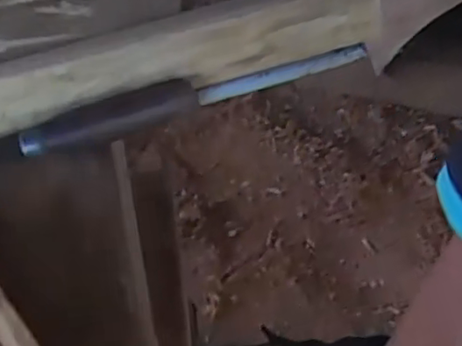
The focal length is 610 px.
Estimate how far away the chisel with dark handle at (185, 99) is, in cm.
47.7
